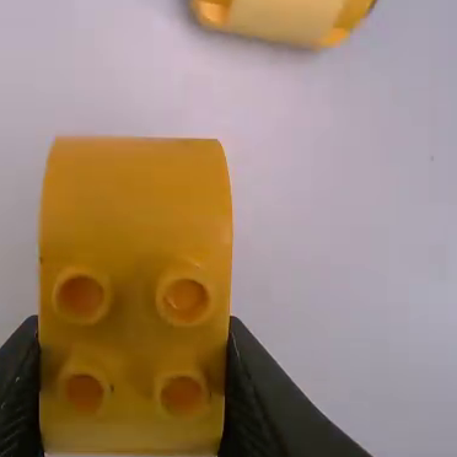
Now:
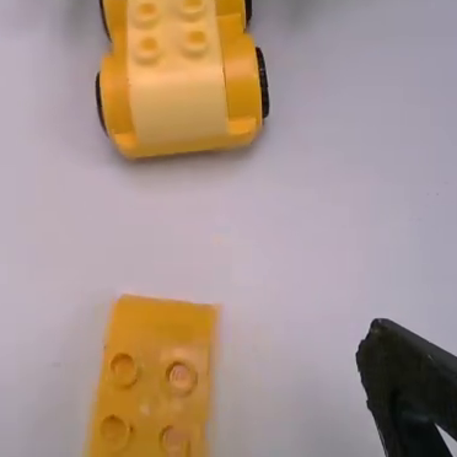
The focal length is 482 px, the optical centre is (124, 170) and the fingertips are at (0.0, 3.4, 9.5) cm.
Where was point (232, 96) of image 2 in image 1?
[343, 8]
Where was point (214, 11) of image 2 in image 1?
out of view
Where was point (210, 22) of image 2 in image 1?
out of view
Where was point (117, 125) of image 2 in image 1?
out of view
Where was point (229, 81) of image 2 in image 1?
out of view
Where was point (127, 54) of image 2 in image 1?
out of view
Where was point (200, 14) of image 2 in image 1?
out of view
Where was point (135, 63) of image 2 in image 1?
out of view
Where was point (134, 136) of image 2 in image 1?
[225, 14]
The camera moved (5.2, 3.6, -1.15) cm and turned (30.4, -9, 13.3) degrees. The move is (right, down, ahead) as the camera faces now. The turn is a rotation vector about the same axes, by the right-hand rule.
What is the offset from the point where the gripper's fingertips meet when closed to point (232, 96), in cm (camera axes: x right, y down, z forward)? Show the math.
Match in image 1: (343, 8)
Lens distortion: small
Corrected for the turn = (343, 8) rotated by (-30.4, 9, -13.3) degrees = (410, 210)
Parallax in x = 410 - 232 = 178 px
Pixels from centre = 410 - 124 = 286 px
Depth = (focal length * move right - pixels from centre * move ahead) / parallax = (482 * 5.2 - 286 * (-1.15)) / 178 = (2506.4 - (-328.9)) / 178 = 2835.3 / 178 = 15.9 cm
Right of the camera = (x - centre x) * depth / focal length = (232 - 124) * 15.9 / 482 = 3.6 cm
Down from the camera = (y - centre y) * depth / focal length = (96 - 170) * 15.9 / 482 = -2.4 cm
From the fingertips = (right, down, depth) - fingertips = (3.6, -2.4, 15.9) - (0.0, 3.4, 9.5) = (3.6, -5.8, 6.4) cm
Between the fingers? no
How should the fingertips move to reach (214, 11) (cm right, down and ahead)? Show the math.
Match in image 1: out of view, so can't triangulate
Estimated depth: about 16.2 cm
Right of the camera = (x - centre x) * depth / focal length = (214 - 124) * 16.2 / 482 = 3.0 cm
Down from the camera = (y - centre y) * depth / focal length = (11 - 170) * 16.2 / 482 = -5.3 cm
From the fingertips = (right, down, depth) - fingertips = (3.0, -5.3, 16.2) - (0.0, 3.4, 9.5) = (3.0, -8.7, 6.7) cm
Between the fingers? no
